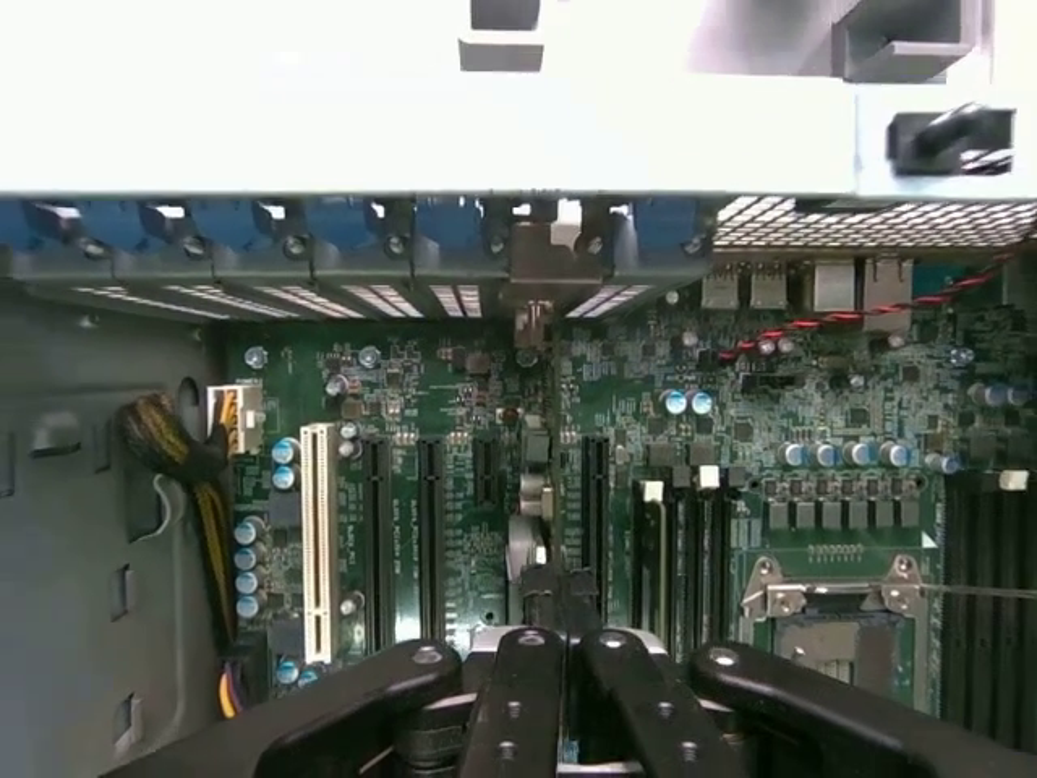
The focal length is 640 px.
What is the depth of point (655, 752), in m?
0.07
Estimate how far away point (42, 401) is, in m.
0.15
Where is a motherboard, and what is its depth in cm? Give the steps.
Pixel: (742, 474)
Edges: (234, 475), (943, 492)
Apparent size = √((943 - 234)² + (492 - 475)²) = 709 px
Real size ≈ 27.4 cm
Depth = focal length × real size / apparent size = 640 × 27.4 / 709 = 24.7 cm
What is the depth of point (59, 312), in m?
0.15
